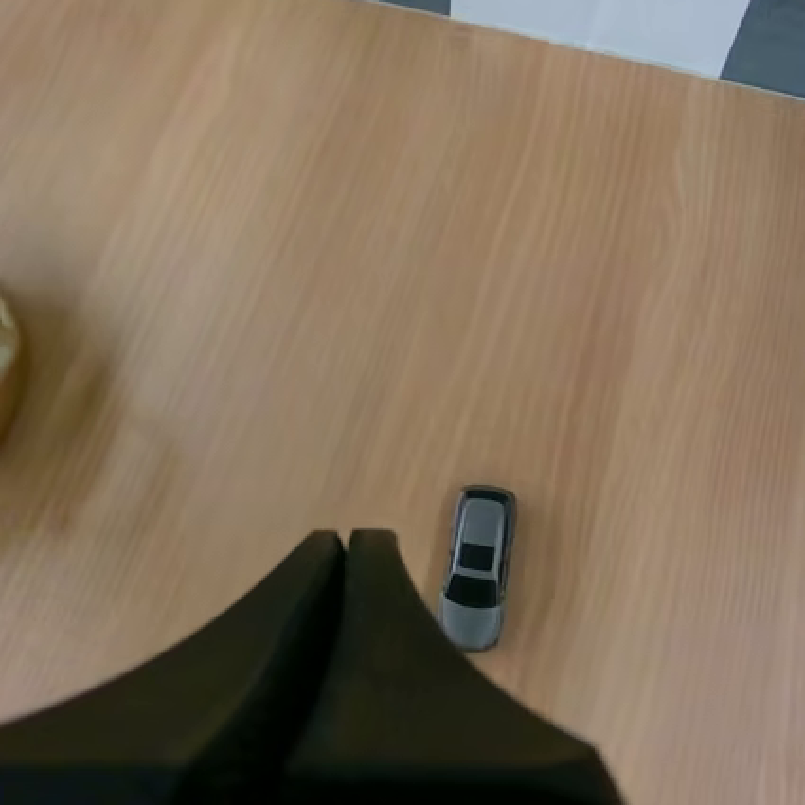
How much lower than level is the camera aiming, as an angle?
approx. 73 degrees
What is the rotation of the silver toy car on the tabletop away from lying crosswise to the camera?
approx. 80 degrees
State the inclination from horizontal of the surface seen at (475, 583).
approx. 19 degrees
